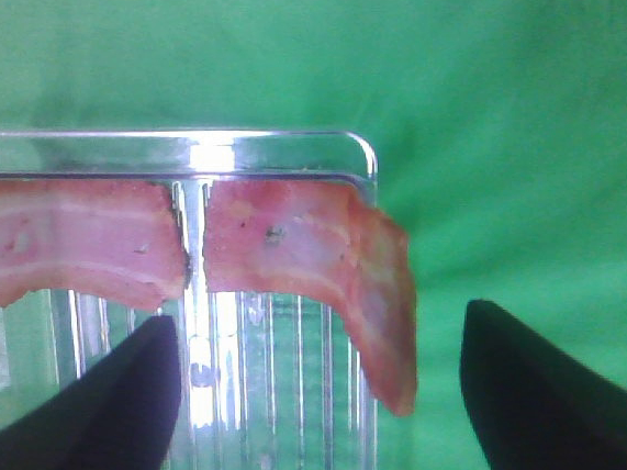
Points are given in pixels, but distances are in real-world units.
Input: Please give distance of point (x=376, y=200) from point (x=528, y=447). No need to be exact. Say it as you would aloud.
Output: Twelve centimetres.
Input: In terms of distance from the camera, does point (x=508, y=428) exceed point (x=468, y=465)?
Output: No.
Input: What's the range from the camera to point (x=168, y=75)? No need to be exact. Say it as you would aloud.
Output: Twenty centimetres.
